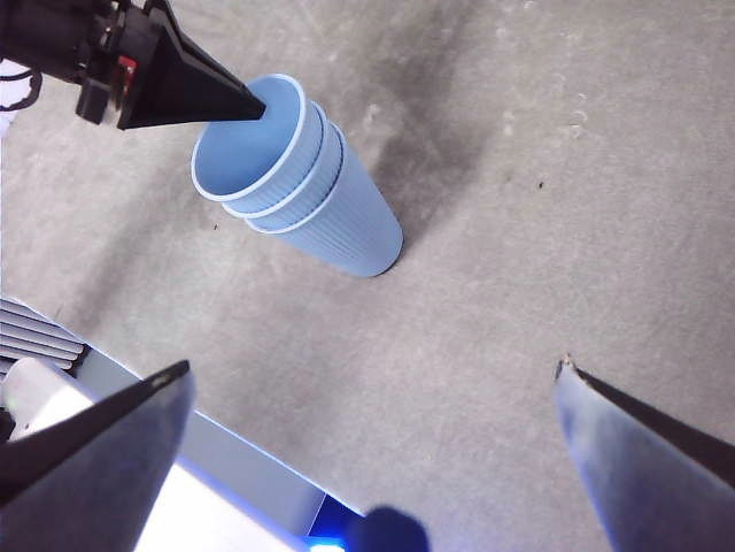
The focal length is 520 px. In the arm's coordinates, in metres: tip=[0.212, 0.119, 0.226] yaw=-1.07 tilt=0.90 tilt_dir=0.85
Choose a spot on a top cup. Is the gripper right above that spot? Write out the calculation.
Top cup: at (248, 163)
Going straight down, the gripper lands at: (514, 464)
Offset right in the picture ≈ -0.125 m
Offset up in the picture ≈ 0.167 m
Picture right, in the arm's axes = (cos(yaw), sin(yaw)) = (cos(-1.07), sin(-1.07)) = (0.480, -0.877)
Picture up, in the arm's axes = (-sin(yaw), cos(yaw)) = (0.877, 0.480)
Move = offset right × picture right + offset up × picture up = -0.125 × (0.480, -0.877) + 0.167 × (0.877, 0.480) = (0.086, 0.190) m
New position = tip + move = (0.212, 0.119) + (0.086, 0.190) = (0.298, 0.309) m
Distance to move = √(0.086² + 0.190²) = 0.209 m
Lined up (within 0.02 m)? 0.209 ≥ 0.02, so no
